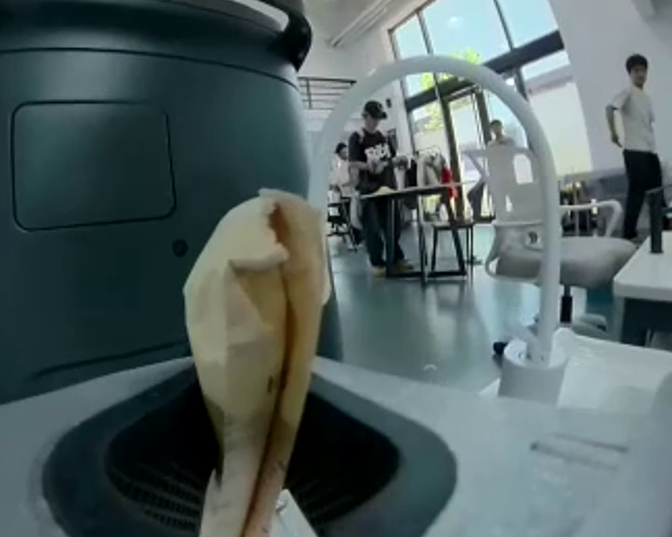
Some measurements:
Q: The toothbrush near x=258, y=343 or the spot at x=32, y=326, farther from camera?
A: the spot at x=32, y=326
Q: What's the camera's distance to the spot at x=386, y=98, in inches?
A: 230.0 in
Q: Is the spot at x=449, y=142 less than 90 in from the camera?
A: no
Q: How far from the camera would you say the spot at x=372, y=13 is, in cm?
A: 481.6 cm
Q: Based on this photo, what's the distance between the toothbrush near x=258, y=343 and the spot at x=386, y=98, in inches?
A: 266.2 in
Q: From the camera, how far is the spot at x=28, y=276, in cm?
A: 19.3 cm
